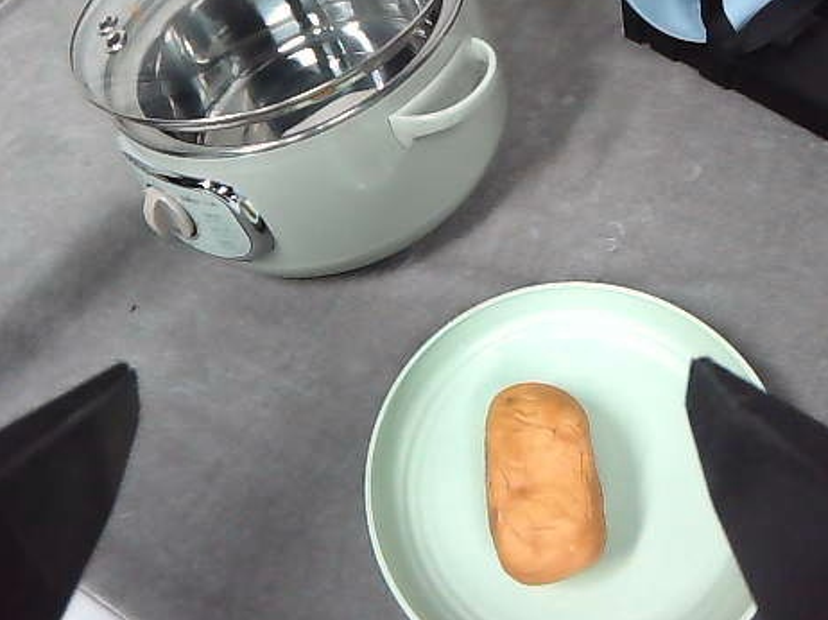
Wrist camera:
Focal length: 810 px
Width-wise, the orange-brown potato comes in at 4.8cm.
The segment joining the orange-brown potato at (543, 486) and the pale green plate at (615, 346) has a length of 10.6cm.
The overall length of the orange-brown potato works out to 8.7cm.
